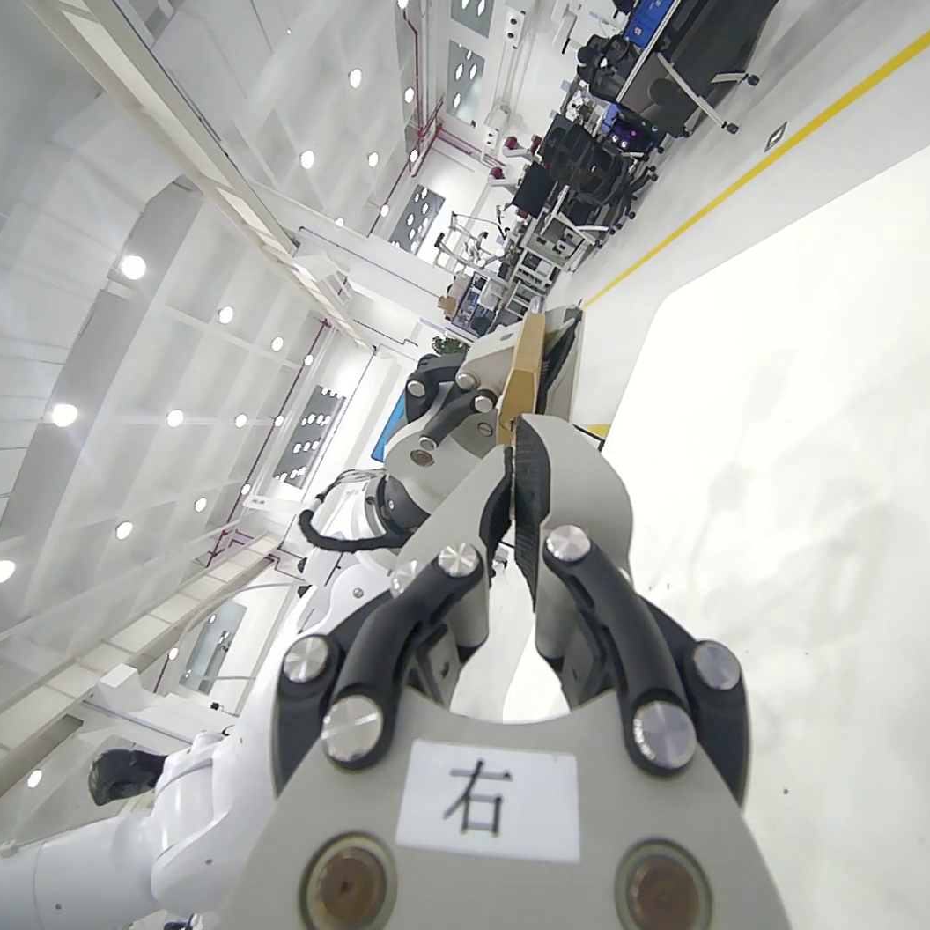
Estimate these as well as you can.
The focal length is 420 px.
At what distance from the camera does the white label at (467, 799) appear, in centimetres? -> 5.0 centimetres
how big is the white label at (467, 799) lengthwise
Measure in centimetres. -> 2.2 centimetres
